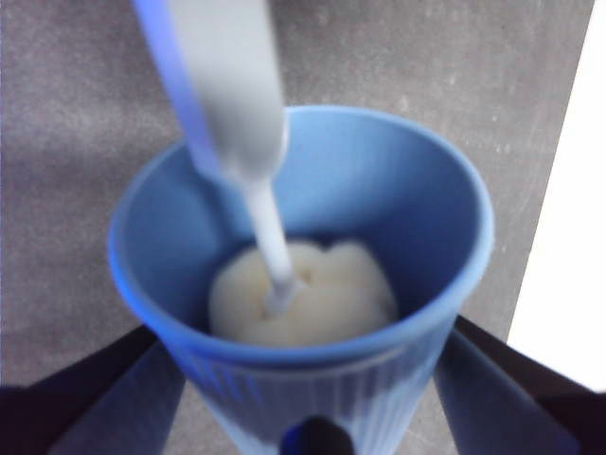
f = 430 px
From the look of it, pixel 62,311 is 7.0 inches from the camera.
The estimated depth of the handle at pixel 228,85 from the camera is 3.5 inches.
The depth of pixel 62,209 is 6.6 inches.
In this image, the depth of pixel 477,199 is roughly 3.4 inches.
Looking through the camera, pixel 200,144 is about 3.8 inches away.
A straight line from the handle at pixel 228,85 to pixel 62,209 would be 4.4 inches long.
